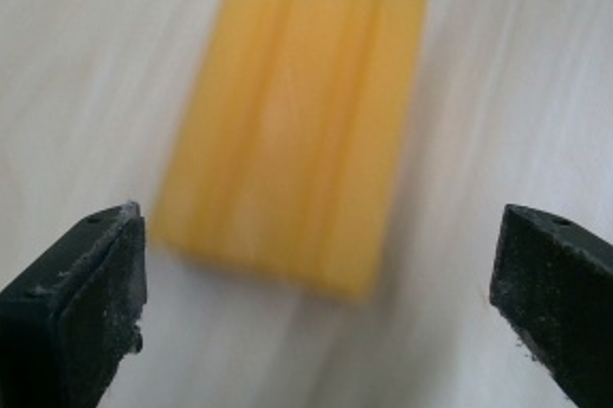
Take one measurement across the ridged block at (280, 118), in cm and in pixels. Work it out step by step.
True span ≈ 7.0 cm
Edges: (190, 98), (399, 145)
Span in pixels = √((399 - 190)² + (145 - 98)²) = 214 px
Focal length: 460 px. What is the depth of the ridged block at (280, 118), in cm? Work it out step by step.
Distance = focal length × true span / span in pixels = 460 × 7.0 / 214 = 15.0 cm
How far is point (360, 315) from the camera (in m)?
0.158
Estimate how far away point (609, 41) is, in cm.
17.6
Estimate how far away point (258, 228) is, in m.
0.138
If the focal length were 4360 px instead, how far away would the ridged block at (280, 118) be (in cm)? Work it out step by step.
Distance = focal length × true span / span in pixels = 4360 × 7.0 / 214 = 142.6 cm
